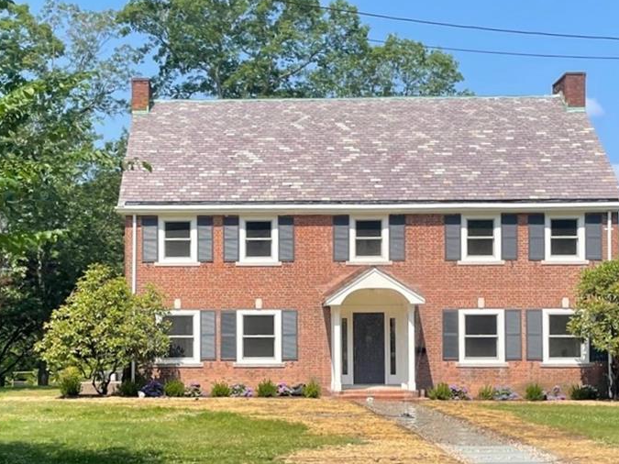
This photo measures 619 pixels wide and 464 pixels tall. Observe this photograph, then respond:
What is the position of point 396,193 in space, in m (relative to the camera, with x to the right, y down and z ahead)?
(2.41, -1.06, 24.54)

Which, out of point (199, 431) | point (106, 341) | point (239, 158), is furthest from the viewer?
point (239, 158)

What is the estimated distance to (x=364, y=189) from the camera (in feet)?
81.0

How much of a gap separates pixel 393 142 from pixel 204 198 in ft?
20.5

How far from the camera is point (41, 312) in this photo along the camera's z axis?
37.0 metres

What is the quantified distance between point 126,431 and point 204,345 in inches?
371

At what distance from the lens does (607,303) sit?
2262 cm

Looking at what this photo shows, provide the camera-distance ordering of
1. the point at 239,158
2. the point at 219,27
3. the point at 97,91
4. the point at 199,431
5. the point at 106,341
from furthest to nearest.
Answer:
1. the point at 219,27
2. the point at 97,91
3. the point at 239,158
4. the point at 106,341
5. the point at 199,431

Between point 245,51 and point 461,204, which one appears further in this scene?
point 245,51

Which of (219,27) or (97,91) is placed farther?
(219,27)

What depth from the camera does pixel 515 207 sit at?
24.3m

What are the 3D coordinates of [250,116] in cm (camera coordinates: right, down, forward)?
(-188, -372, 2803)

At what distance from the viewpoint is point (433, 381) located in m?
24.1

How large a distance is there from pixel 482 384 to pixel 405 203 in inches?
211

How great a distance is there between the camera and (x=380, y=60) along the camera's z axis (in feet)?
154

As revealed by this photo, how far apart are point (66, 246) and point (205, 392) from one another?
49.9 feet

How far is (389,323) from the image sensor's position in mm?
24867

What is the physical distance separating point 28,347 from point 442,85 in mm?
25707

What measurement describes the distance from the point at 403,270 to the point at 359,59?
2478cm

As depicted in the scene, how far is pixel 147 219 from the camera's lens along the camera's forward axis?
78.9ft

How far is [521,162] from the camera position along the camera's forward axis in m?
25.7

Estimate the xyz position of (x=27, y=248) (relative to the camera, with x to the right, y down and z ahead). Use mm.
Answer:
(-2953, 167, 9004)

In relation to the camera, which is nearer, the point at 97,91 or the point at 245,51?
the point at 97,91
